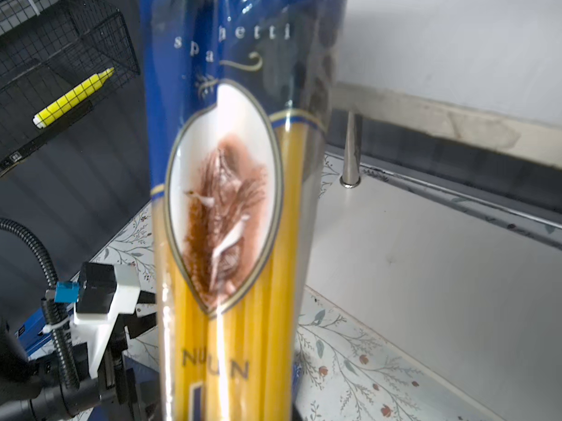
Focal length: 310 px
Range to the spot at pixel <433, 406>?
38 centimeters

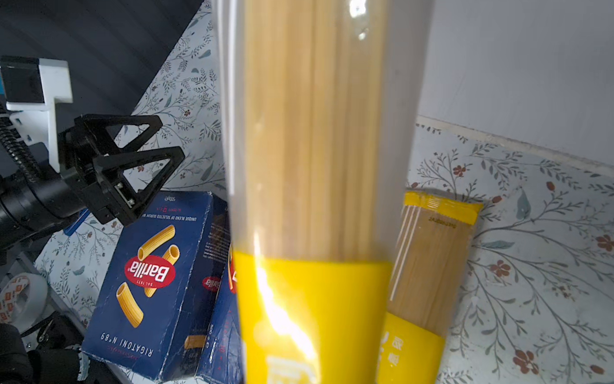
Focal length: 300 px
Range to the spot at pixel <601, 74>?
26 centimeters

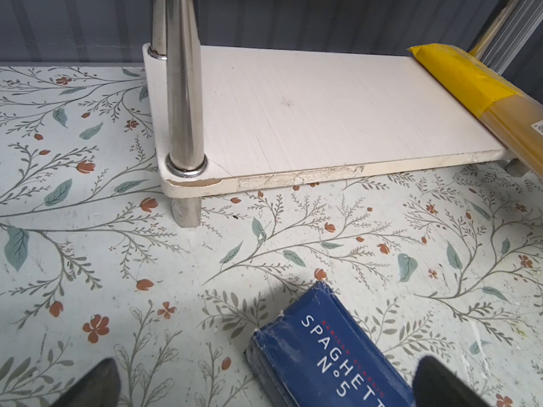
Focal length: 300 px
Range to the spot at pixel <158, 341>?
20 centimeters

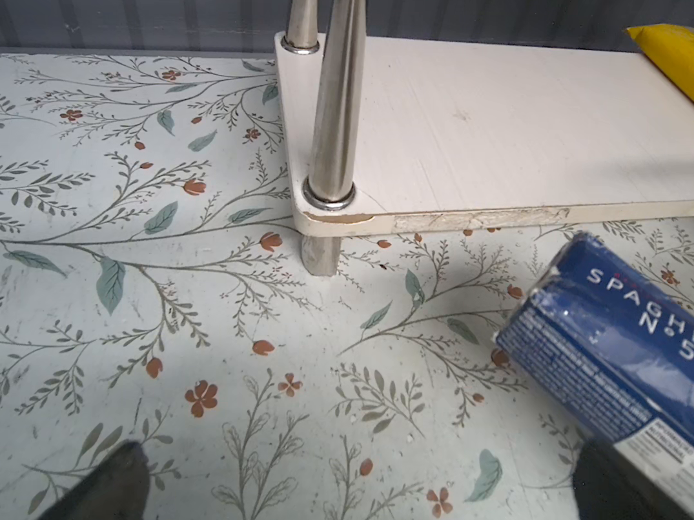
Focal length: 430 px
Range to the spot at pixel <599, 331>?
16 centimeters

